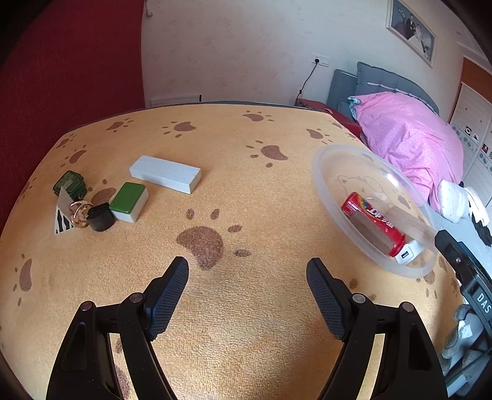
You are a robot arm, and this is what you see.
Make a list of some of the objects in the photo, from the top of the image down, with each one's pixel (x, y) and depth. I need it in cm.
gray bed headboard: [369, 79]; 104.5 cm
red nightstand: [352, 126]; 108.5 cm
clear plastic bowl: [339, 171]; 27.1 cm
white rectangular box: [183, 178]; 19.8 cm
green plastic object: [126, 199]; 16.5 cm
red candy tube: [355, 203]; 18.9 cm
green and white block: [127, 206]; 16.1 cm
black plastic cap: [100, 218]; 14.8 cm

